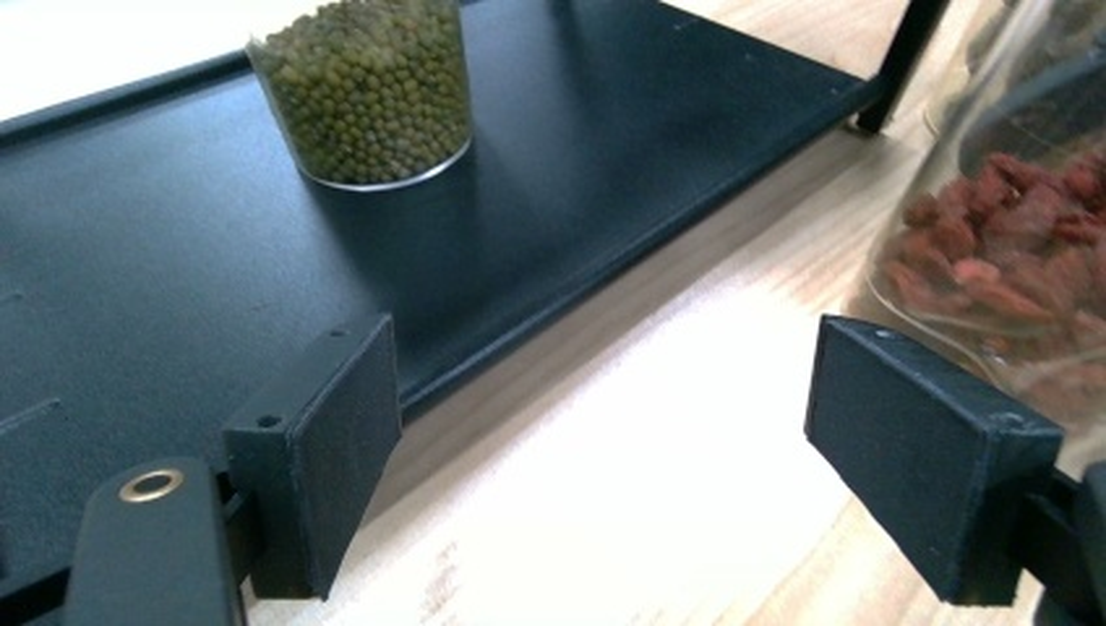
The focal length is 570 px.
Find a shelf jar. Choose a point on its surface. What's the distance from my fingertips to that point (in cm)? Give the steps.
Where the fingertips would meet: at (601, 351), depth: about 11.4 cm
Shelf jar: at (356, 58), depth: about 15.4 cm
Forward = object depth - fingertip depth = 15.4 - 11.4 = 4.0 cm
Right of the fingertips: about -6.4 cm
Down from the fingertips: about -7.7 cm
Straight-line distance = sqrt(forward^2 + right^2 + down^2) = sqrt(4.0^2 + (-6.4)^2 + (-7.7)^2) = 10.8 cm
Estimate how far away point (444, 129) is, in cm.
18.4
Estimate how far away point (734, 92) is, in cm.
22.1
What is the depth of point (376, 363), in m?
0.084
